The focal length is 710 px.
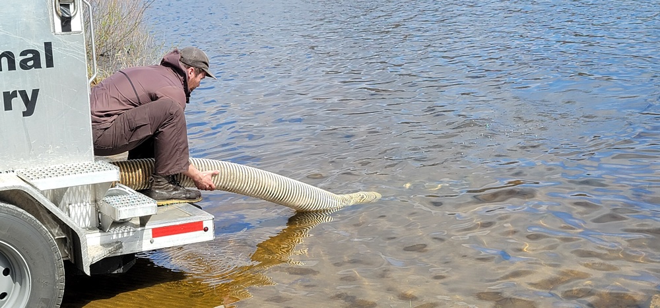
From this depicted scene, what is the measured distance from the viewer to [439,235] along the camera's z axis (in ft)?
21.2

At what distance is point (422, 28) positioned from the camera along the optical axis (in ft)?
66.0

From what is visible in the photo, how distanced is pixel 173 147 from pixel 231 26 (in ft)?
67.8

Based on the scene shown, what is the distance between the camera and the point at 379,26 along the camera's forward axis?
21422mm

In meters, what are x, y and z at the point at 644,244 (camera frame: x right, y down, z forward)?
(2.62, 0.75, 5.89)

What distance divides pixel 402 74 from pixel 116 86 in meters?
9.51

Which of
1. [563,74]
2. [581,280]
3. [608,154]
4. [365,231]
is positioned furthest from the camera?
[563,74]

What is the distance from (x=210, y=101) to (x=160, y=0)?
929 inches

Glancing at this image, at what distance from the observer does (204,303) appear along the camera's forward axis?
5.19m

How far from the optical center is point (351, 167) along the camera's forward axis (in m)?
8.84

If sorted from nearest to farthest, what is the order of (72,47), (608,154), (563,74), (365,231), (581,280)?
(72,47)
(581,280)
(365,231)
(608,154)
(563,74)

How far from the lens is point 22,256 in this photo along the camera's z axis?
4160 millimetres

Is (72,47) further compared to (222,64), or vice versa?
(222,64)

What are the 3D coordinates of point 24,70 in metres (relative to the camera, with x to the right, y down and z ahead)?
(-1.83, -0.50, 4.23)

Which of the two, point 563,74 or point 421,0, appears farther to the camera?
point 421,0

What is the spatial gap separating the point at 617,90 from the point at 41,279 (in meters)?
9.60

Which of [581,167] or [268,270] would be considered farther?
[581,167]

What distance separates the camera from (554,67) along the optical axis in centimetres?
1337

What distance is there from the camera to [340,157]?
30.3ft

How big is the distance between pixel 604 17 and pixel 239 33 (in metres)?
11.3

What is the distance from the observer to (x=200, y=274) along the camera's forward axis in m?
5.82

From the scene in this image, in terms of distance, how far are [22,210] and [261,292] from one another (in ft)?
6.41

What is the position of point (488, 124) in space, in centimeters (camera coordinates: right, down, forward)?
(226, -41, 1006)
